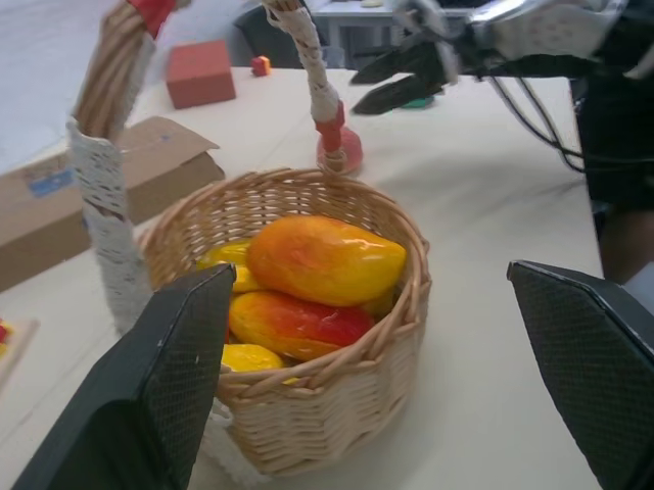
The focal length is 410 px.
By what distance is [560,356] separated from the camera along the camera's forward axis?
80 millimetres

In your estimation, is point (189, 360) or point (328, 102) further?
point (328, 102)

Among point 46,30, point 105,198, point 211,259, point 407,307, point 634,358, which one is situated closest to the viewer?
point 634,358

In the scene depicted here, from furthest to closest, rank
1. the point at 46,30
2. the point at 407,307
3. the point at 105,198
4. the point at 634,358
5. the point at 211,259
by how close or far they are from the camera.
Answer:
the point at 46,30 → the point at 211,259 → the point at 407,307 → the point at 105,198 → the point at 634,358

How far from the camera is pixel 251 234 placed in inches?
13.42

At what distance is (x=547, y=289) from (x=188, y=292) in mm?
73

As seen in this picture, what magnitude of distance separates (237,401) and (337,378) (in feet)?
0.147

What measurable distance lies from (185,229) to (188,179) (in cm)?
20.9

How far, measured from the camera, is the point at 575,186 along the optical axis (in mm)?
442

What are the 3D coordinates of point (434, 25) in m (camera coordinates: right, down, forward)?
(0.101, -0.208, 0.373)

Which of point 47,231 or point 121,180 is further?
point 47,231

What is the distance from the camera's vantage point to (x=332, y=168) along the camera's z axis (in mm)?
308

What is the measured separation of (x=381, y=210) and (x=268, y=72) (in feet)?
2.309

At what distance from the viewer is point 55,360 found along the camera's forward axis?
332mm

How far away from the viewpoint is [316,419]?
0.630ft

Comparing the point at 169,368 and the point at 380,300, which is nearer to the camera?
the point at 169,368

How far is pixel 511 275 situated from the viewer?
103mm

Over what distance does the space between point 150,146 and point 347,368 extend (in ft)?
1.567

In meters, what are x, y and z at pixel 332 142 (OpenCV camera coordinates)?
(0.004, -0.074, 0.286)

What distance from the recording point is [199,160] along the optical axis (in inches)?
19.25

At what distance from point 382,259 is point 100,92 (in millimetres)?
172

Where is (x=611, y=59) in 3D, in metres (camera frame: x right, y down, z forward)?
(0.256, -0.169, 0.358)

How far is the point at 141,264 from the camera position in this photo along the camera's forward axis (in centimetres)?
14.8
